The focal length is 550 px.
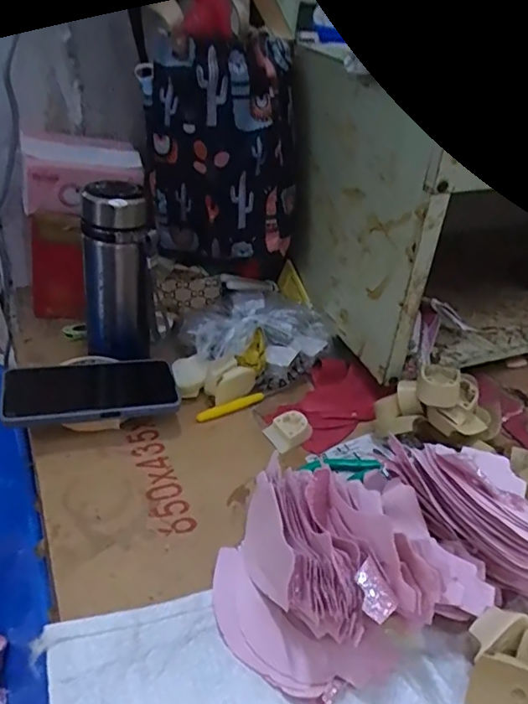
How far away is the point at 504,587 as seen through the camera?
1.328 ft

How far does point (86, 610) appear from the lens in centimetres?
38.6

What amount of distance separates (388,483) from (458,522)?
0.067 metres

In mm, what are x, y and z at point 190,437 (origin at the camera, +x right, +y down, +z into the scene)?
(-73, 86, 550)

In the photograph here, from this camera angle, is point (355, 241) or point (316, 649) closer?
point (316, 649)

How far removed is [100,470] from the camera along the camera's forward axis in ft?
1.630

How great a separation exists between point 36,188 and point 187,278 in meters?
0.194

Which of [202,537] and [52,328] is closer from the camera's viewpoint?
[202,537]

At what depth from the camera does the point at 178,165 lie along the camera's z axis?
0.583 m

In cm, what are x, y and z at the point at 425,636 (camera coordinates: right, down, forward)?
(11.7, 20.7, 40.1)

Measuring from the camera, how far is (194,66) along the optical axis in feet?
1.724

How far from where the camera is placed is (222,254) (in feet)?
2.130

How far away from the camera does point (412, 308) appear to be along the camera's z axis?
0.526 m

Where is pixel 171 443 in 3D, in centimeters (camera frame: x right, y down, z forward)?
(-9.1, 9.0, 53.9)

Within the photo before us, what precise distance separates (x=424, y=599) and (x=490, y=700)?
0.071 metres

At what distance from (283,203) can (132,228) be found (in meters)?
0.190

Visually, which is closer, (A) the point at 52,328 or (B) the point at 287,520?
(B) the point at 287,520

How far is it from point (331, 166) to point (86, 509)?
16.89 inches

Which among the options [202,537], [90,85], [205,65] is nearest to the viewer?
[202,537]

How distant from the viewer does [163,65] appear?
54.2cm

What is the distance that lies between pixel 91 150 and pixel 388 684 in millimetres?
637

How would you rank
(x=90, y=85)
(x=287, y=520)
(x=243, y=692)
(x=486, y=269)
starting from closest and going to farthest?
(x=243, y=692), (x=287, y=520), (x=90, y=85), (x=486, y=269)

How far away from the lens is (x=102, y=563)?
42.3 cm
